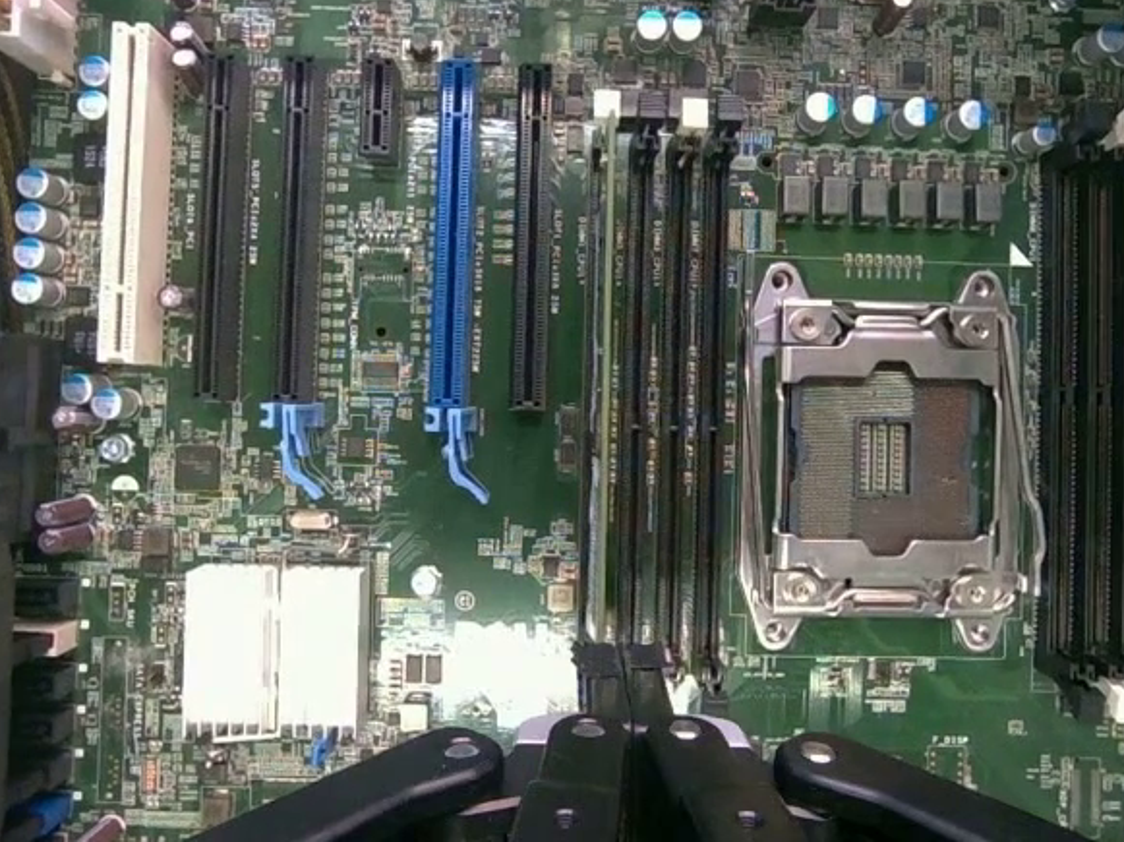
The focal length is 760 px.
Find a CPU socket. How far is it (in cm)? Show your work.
Pixel: (887, 498)
Edges: (891, 613), (894, 304)
Size in pixels = sqrt((894 - 891)**2 + (613 - 304)**2) = 309 px
Actual size ~ 8.2 cm
Distance = focal length * actual size / size in pixels = 760 * 8.2 / 309 = 20.2 cm
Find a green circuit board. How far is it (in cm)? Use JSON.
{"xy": [204, 494], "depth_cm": 20.1}
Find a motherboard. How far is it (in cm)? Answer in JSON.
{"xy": [534, 289], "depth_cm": 20.2}
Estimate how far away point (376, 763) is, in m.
0.087
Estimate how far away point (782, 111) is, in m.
0.208
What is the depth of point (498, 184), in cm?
20.5
